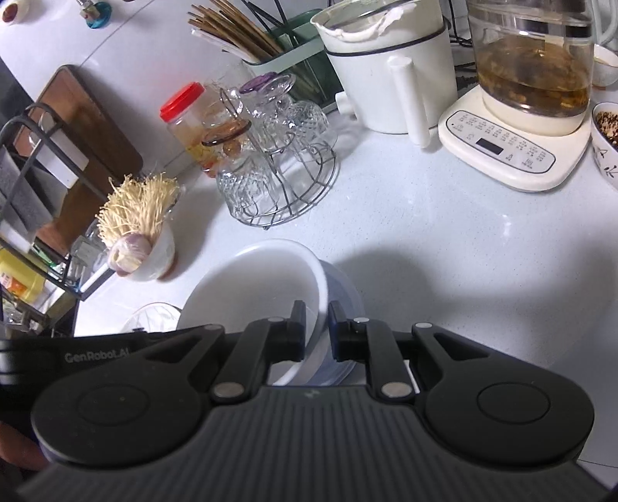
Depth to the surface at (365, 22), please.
around 9.3 inches
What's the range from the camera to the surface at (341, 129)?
around 16.6 inches
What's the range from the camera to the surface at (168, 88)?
around 17.2 inches
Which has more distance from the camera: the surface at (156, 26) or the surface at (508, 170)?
the surface at (156, 26)
